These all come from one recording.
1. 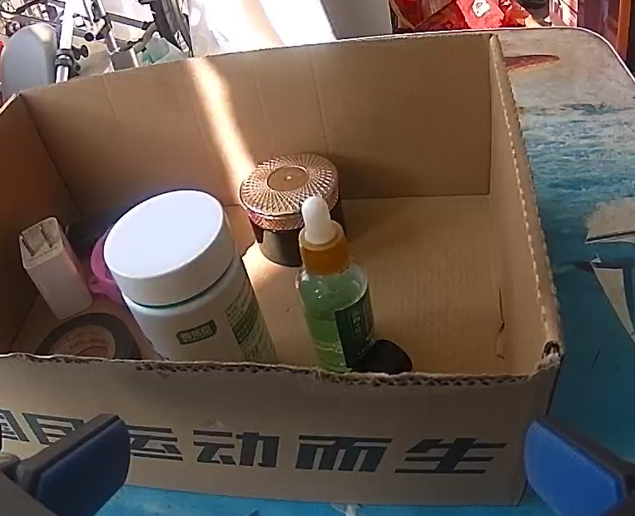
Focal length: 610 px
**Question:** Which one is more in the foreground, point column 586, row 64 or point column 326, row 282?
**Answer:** Point column 326, row 282

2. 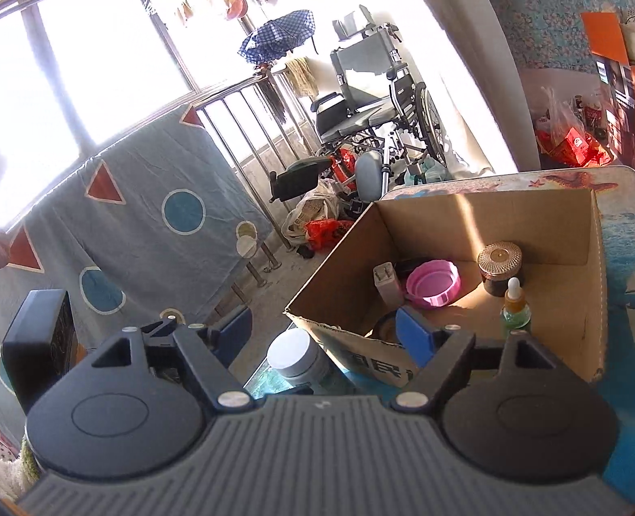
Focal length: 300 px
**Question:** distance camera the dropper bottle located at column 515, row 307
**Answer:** Roughly 239 mm

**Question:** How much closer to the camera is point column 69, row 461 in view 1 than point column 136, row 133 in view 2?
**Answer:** 1060 mm

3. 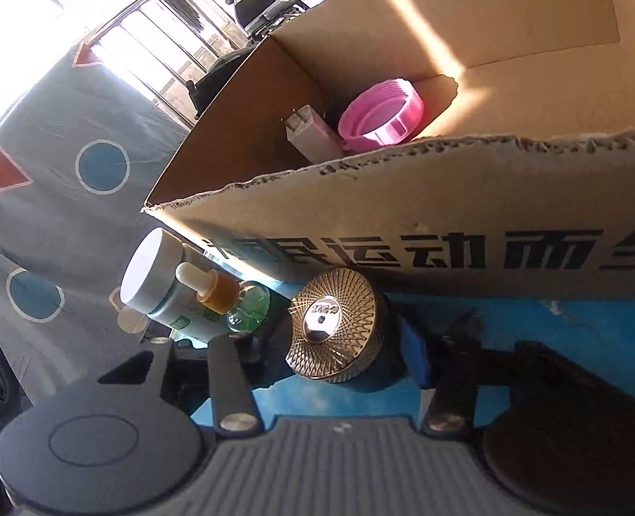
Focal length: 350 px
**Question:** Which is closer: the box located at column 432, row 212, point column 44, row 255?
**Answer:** The box located at column 432, row 212

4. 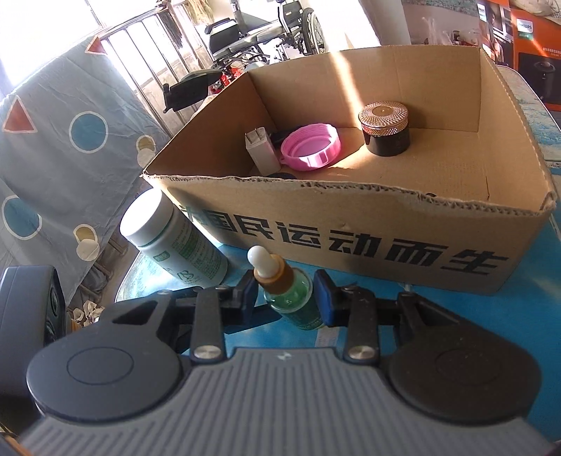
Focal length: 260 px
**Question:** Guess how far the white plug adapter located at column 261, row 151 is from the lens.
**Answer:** Roughly 322 mm

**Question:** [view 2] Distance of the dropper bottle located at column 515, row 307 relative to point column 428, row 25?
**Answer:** Roughly 1110 mm

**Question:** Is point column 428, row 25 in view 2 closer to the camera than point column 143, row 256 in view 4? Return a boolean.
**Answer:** False

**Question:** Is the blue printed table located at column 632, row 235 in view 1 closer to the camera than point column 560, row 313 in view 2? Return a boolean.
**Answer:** False

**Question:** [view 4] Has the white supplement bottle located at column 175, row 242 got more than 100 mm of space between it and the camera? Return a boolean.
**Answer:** True

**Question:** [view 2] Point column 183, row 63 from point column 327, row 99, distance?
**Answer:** Roughly 979 mm

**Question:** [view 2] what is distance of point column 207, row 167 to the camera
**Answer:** Roughly 1446 mm

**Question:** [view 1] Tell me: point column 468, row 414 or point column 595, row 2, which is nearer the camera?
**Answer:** Point column 468, row 414

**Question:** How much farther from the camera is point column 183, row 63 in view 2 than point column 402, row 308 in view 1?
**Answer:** 1156 mm

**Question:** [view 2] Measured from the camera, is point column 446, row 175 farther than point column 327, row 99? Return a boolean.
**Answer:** False

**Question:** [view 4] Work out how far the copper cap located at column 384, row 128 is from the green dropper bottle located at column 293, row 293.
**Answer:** Roughly 214 mm

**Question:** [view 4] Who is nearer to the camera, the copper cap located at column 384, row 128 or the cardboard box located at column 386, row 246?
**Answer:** The cardboard box

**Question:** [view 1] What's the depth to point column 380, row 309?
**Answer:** Roughly 349 mm

